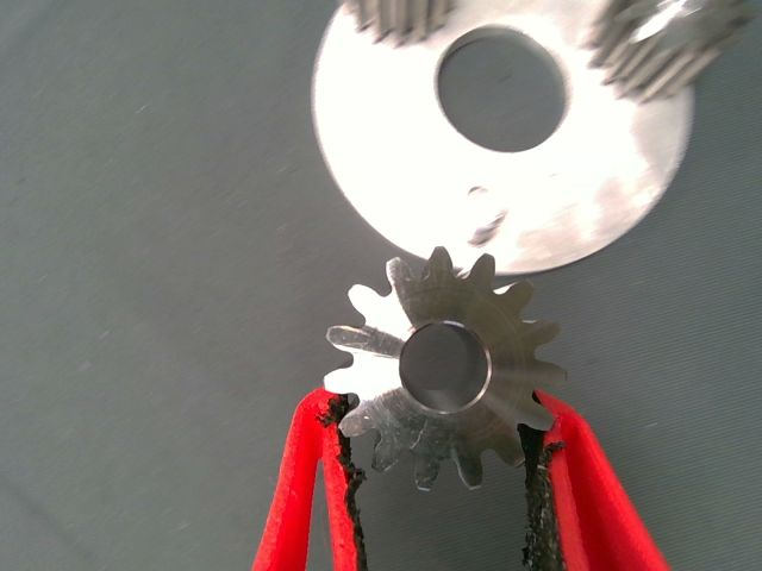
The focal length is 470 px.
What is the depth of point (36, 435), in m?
0.161
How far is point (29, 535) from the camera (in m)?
0.158
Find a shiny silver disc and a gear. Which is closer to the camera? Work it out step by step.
Shiny silver disc: pixel (541, 207), depth ≈ 16.1 cm
Gear: pixel (437, 433), depth ≈ 7.8 cm
Compare the depths: 7.8 < 16.1
Closer to the camera: gear
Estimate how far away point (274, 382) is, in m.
0.162
